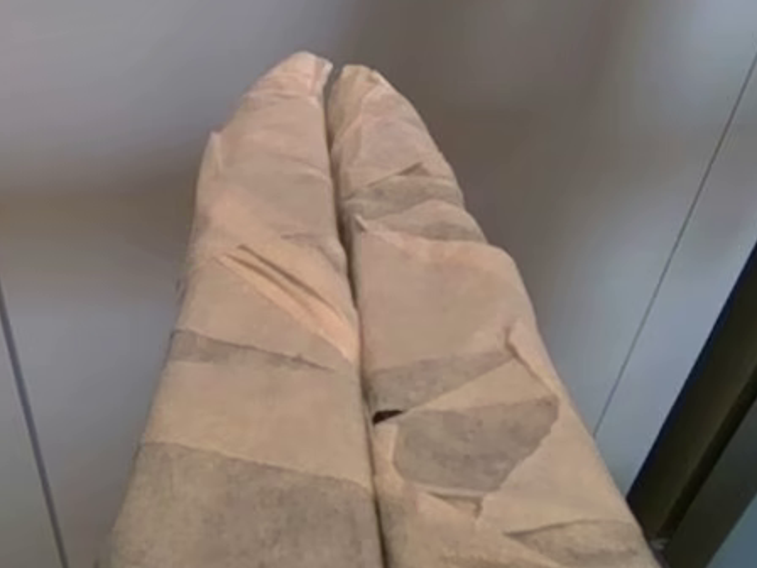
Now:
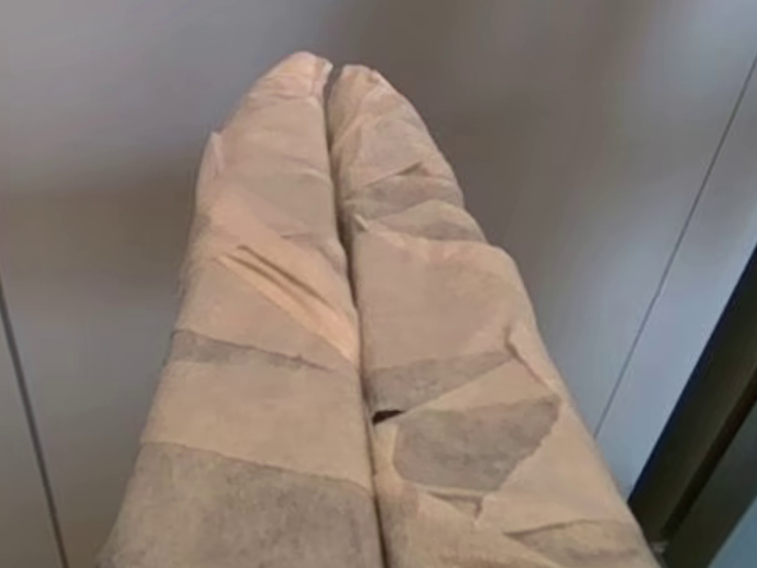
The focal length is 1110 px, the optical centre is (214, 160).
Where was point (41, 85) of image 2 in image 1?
[39, 86]
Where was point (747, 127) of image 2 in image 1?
[747, 126]
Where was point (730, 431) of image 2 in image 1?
[730, 430]
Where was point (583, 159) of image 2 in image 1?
[583, 159]
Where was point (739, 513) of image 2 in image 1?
[738, 511]
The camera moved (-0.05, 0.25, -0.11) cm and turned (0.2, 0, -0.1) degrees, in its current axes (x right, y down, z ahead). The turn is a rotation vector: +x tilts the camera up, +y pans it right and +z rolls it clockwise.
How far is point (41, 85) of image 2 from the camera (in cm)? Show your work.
Match in image 1: (39, 86)
Lens distortion: small
Corrected for the turn = (39, 86) rotated by (-0.2, 0, 0.1) degrees = (39, 90)
Disparity in y = 90 - 85 = 5 px, too small to triangulate
Depth ~ 51.3 cm
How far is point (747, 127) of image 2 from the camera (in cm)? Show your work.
Match in image 1: (747, 126)
Lens distortion: small
Corrected for the turn = (747, 126) rotated by (-0.2, 0, 0.1) degrees = (747, 131)
Disparity in y = 131 - 127 = 4 px, too small to triangulate
Depth ~ 65.3 cm
